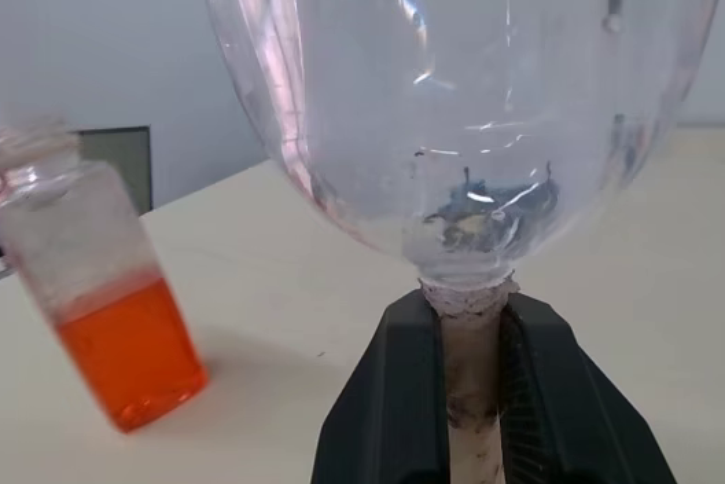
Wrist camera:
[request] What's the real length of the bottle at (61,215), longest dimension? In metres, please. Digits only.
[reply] 0.16
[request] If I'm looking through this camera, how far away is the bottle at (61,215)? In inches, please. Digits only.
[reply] 10
